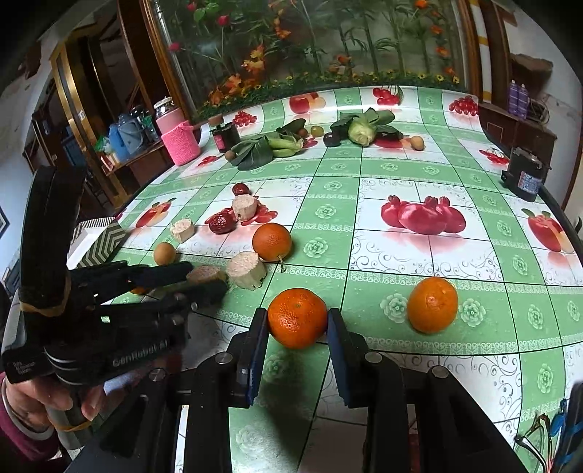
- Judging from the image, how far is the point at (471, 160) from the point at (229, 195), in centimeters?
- 37.5 centimeters
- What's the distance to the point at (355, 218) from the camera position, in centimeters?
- 20.4 centimeters
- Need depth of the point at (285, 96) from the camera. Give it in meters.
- 1.025 meters
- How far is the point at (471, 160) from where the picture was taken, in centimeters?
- 24.4 centimeters
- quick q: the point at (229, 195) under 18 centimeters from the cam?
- no
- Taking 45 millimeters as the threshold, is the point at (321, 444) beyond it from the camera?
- yes
